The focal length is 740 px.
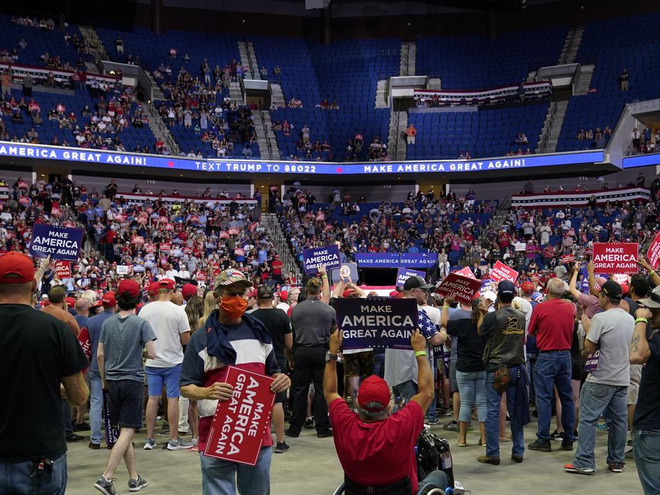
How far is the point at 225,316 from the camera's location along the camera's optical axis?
4.52 metres

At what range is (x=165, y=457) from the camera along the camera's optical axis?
7.98m

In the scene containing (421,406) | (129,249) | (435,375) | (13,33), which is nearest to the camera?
(421,406)

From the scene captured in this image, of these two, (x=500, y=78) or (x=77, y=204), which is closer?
(x=77, y=204)

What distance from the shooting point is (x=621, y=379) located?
704cm

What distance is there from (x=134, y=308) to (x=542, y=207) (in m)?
28.9

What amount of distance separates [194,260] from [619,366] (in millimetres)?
21069

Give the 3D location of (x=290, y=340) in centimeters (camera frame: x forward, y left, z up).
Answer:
(749, 40, -94)

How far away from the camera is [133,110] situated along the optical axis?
34.2 meters

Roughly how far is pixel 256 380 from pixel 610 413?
4.33 metres

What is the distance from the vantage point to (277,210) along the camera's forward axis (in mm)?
34212

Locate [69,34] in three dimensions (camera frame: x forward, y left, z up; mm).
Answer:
(36723, 12653, 10365)

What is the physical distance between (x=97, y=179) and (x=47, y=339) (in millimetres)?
31747

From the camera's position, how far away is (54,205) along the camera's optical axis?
27.9m

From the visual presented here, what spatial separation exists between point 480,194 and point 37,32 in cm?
2255

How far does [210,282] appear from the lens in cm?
2474

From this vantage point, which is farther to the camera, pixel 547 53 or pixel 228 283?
pixel 547 53

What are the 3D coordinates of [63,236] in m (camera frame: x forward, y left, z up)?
(10.08, 3.56, 0.15)

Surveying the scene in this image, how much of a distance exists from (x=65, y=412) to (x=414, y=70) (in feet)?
111

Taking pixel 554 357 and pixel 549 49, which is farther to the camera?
pixel 549 49

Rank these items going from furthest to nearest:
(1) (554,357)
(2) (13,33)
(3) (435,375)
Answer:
(2) (13,33)
(3) (435,375)
(1) (554,357)

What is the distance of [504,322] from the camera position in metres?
7.64

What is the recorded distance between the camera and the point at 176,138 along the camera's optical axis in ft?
112
